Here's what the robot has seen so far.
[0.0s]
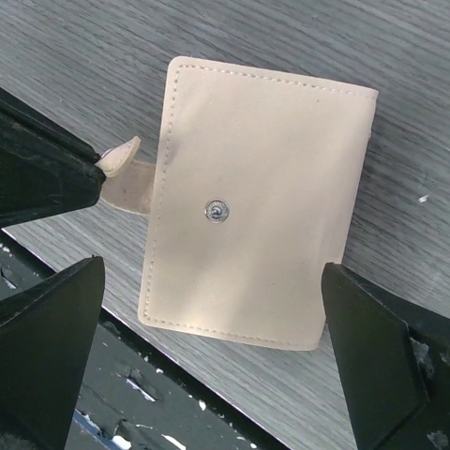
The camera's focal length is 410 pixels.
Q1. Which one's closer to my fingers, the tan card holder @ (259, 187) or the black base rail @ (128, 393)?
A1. It would be the tan card holder.

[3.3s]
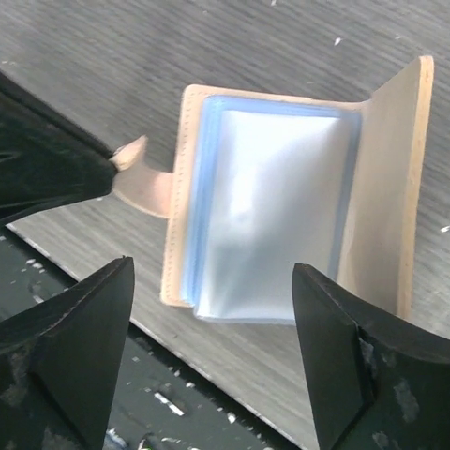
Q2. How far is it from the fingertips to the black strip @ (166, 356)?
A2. The fingertips are 92 mm from the black strip @ (166, 356).

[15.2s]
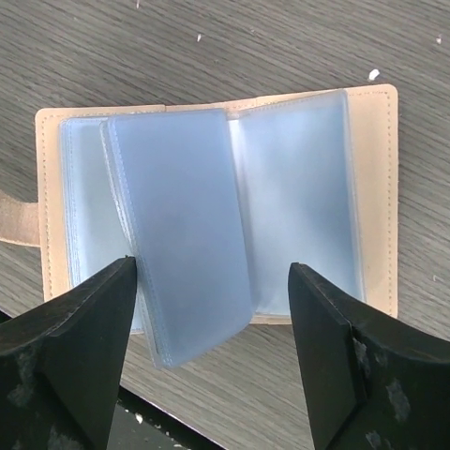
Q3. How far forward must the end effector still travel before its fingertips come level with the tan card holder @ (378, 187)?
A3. Close to 43 mm.

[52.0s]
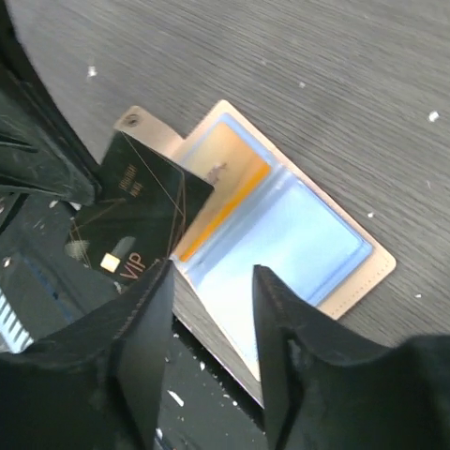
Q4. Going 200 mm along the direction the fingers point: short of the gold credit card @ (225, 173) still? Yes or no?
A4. no

